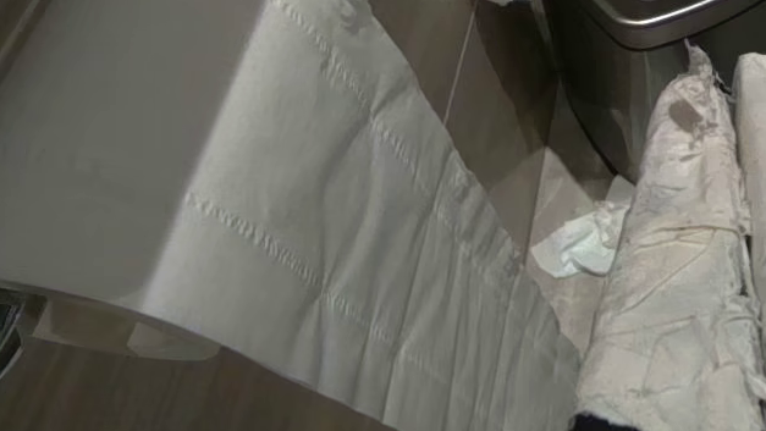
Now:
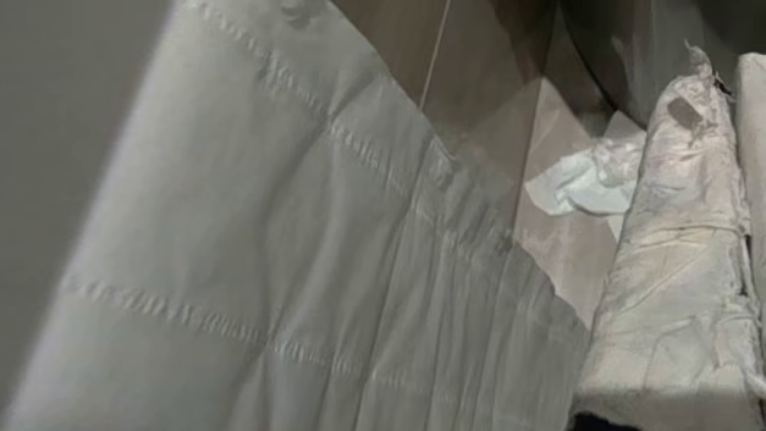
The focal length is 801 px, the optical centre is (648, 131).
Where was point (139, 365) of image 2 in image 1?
[234, 275]
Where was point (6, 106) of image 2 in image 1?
[146, 68]
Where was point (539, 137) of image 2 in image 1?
[543, 204]
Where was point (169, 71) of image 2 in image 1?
[260, 51]
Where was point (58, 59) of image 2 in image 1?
[182, 36]
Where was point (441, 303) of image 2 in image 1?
[460, 305]
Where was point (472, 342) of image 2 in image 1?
[486, 351]
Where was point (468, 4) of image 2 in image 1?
[477, 72]
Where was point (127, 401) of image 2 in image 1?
[224, 301]
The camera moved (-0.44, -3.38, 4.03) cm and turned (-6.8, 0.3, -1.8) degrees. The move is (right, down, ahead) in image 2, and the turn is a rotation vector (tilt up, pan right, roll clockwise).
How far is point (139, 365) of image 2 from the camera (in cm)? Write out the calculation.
In image 1: (234, 275)
Lens distortion: small
Without the rotation = (234, 275) rotated by (6.8, -0.3, 1.8) degrees = (231, 166)
Shift in y = 166 − 365 = -199 px
Pixels from centre = 166 − 131 = 35 px
Depth = (focal length × move down − pixels from centre × move ahead) / shift = (801 × (-3.38) − 35 × 4.03) / (-199) = (-2707.38 − 141.05) / (-199) = -2848.43 / (-199) = 14.3 cm
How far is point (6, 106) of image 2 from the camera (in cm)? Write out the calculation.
In image 1: (146, 68)
Lens distortion: small
Without the rotation = (146, 68) rotated by (6.8, -0.3, 1.8) degrees = (135, -46)
Shift in y = -46 − 106 = -152 px
Pixels from centre = -46 − 131 = -177 px
Depth = (focal length × move down − pixels from centre × move ahead) / shift = (801 × (-3.38) − (-177) × 4.03) / (-152) = (-2707.38 − (-713.31)) / (-152) = -1994.07 / (-152) = 13.1 cm
